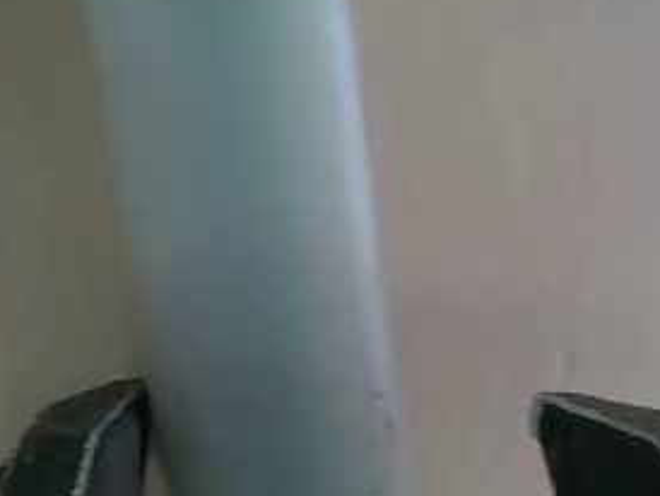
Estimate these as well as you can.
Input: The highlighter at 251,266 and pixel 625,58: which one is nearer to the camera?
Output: Pretty sure it's the highlighter at 251,266.
